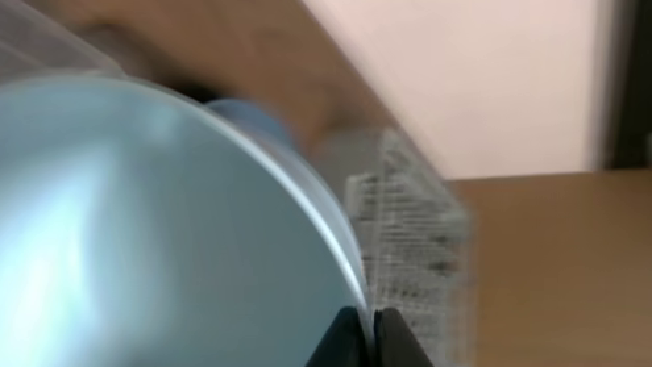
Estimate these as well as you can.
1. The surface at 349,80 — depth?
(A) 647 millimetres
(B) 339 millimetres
A
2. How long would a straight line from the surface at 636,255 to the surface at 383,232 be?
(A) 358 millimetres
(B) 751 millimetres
B
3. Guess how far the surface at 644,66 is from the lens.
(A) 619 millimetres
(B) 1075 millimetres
A
